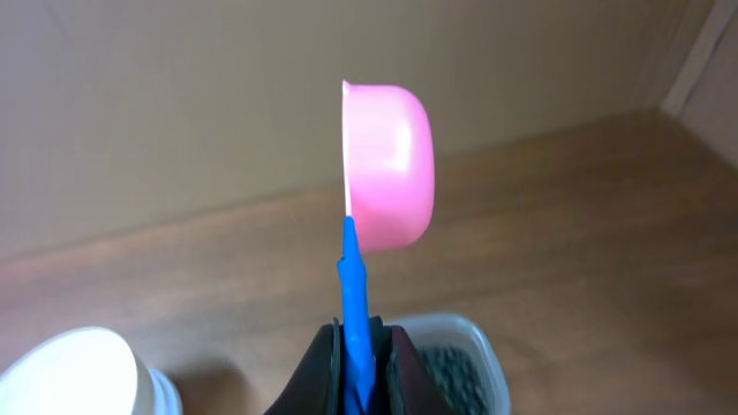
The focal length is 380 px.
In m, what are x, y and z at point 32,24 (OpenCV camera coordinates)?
(-0.355, -0.194, 0.396)

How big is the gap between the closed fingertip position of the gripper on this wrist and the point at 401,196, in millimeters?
53

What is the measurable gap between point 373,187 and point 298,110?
16.50 inches

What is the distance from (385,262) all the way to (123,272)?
0.408m

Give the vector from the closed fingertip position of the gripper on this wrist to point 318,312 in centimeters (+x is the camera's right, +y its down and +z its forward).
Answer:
(-5.8, 9.8, 37.4)

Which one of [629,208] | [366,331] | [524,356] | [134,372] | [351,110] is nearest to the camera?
[366,331]

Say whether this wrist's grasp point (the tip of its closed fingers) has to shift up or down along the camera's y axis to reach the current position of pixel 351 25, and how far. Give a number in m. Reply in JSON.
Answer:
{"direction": "up", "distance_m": 0.251}

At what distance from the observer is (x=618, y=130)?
1.901 ft

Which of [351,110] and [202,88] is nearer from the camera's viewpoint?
[351,110]

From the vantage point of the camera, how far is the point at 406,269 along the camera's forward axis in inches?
19.18

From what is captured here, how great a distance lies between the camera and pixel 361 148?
0.415 ft

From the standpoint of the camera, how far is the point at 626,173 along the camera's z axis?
52.3 cm

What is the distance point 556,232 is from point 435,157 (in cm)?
21.8

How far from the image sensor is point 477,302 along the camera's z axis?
0.440 m

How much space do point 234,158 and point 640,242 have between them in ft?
1.814

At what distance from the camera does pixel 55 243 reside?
0.633m

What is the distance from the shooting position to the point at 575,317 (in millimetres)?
408

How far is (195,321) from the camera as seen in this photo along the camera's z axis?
0.494 metres

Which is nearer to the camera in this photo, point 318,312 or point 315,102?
point 318,312

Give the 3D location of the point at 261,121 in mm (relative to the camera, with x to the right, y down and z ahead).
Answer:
(-145, -119, 520)

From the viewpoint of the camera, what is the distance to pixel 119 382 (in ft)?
1.308

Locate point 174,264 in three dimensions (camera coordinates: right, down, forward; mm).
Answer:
(-289, 88, 565)

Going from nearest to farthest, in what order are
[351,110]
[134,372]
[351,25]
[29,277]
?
[351,110]
[134,372]
[351,25]
[29,277]

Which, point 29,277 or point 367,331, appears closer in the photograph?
point 367,331

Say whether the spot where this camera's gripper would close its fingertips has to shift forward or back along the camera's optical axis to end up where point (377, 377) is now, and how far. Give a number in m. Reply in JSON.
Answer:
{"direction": "back", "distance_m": 0.020}

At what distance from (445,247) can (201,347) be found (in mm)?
338

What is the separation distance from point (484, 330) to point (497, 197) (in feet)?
0.658
